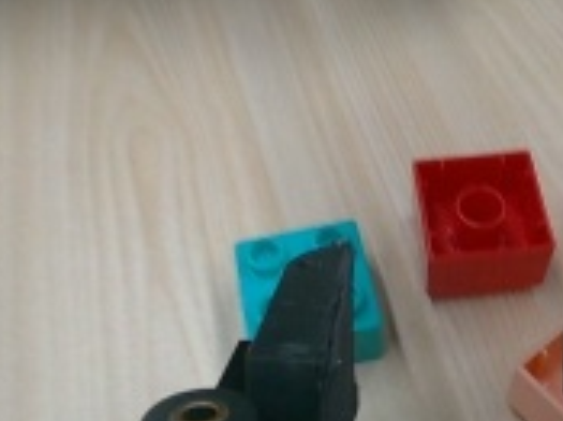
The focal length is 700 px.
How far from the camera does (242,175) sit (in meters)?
0.217

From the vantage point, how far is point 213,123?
0.231 meters

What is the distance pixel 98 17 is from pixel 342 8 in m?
0.087

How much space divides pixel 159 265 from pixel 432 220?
0.253 ft

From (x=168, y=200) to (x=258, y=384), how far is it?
0.147 m

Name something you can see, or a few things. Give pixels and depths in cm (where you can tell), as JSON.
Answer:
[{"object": "red brick", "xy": [484, 226], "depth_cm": 16.9}, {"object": "orange brick", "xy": [548, 400], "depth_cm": 14.0}, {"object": "cyan brick", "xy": [265, 268]}]

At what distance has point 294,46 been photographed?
0.812 feet

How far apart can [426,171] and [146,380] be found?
0.089 m

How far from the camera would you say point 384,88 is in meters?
0.231

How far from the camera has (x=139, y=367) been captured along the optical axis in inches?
7.26

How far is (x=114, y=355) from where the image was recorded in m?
0.188

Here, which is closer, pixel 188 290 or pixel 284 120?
pixel 188 290

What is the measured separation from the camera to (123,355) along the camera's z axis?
18.7 cm

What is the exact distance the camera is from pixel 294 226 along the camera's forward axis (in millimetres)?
203

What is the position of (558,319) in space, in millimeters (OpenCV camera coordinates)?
(72, 29, 173)

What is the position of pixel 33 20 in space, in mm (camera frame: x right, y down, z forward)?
(-86, -67, 271)

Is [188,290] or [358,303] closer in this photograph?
[358,303]

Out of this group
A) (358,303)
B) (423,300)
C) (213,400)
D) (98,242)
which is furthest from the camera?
(98,242)
